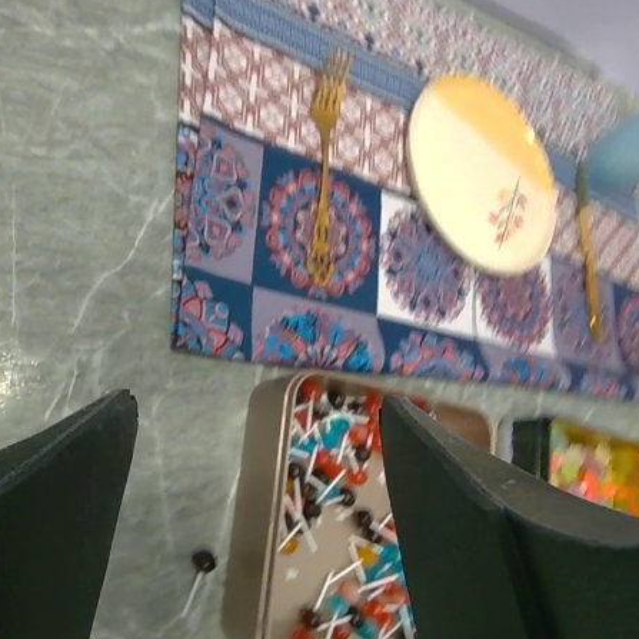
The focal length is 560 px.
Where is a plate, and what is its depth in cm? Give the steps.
Position in the image: (479, 170)
Edge pixels: (435, 82), (528, 269)
Size in pixels = sqrt((528 - 435)^2 + (269 - 82)^2) = 209 px
True size ≈ 20.7 cm
Depth = focal length * true size / size in pixels = 560 * 20.7 / 209 = 55.5 cm
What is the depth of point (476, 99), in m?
0.573
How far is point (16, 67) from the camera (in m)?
0.358
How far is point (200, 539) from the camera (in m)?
0.365
